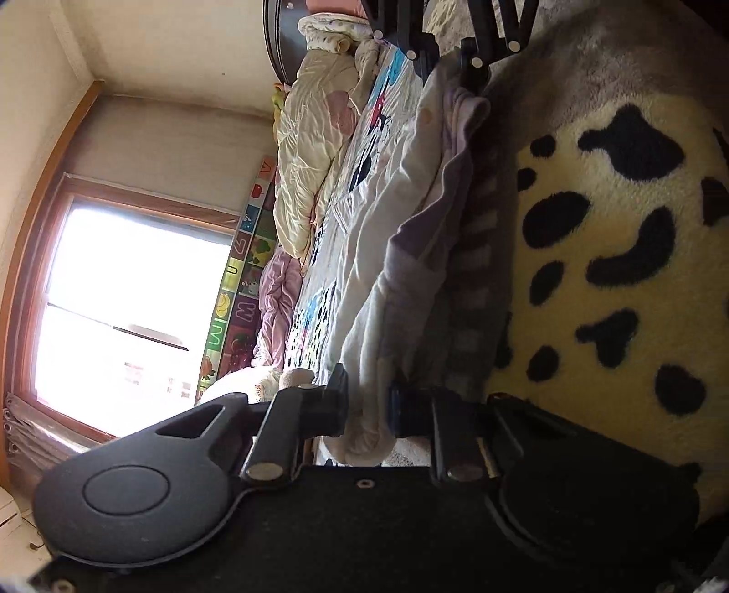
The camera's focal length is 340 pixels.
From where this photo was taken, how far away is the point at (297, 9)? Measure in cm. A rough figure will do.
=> It's roughly 105 cm from the lens.
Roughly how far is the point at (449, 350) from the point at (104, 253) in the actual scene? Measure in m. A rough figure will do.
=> Roughly 2.30 m in a straight line.
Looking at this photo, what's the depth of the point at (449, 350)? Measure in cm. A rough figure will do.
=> I'd say 18 cm.
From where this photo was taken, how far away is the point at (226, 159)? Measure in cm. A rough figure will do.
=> Its depth is about 191 cm.
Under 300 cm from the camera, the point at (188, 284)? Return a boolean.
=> true
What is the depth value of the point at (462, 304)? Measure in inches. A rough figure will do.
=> Approximately 7 in.
